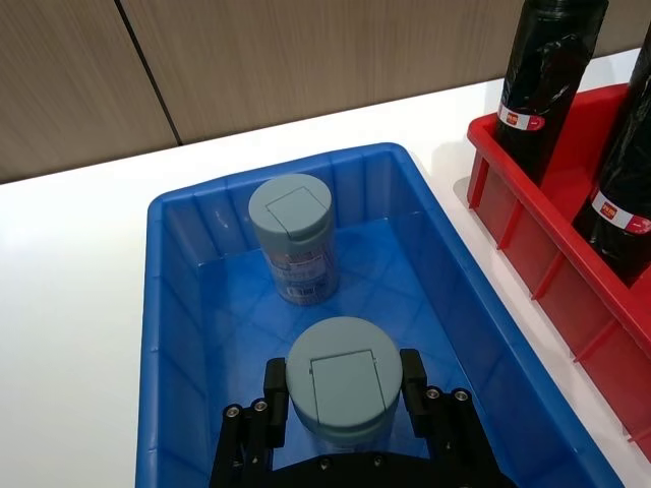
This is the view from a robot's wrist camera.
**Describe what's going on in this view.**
A black gripper is positioned around a grey-lidded container at a blue bin, with a similar container standing further back in the bin. To the right, a red bin holds black-wrapped cylinders with red and white labels. Both bins sit on a white surface in front of a wood-grain panel.

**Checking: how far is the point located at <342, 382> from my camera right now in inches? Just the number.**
6.5

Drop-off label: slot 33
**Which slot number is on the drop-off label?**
Slot 33

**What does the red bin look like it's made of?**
Plastic

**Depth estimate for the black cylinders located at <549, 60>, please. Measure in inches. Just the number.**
8.3

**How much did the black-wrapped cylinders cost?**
Can't tell from the photo

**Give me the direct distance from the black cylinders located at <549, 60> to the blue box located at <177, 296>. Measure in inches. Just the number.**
9.6

